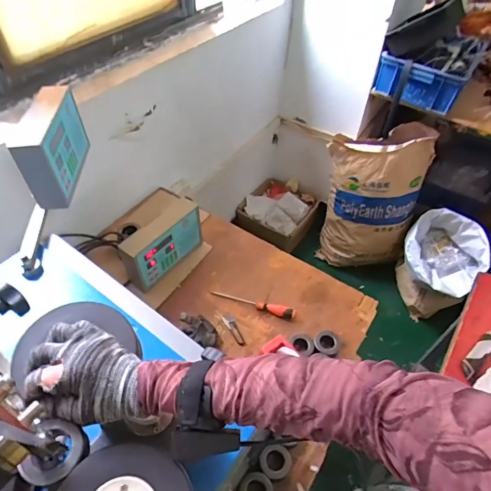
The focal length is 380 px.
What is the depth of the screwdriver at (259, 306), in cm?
98.6
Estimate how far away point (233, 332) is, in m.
0.947
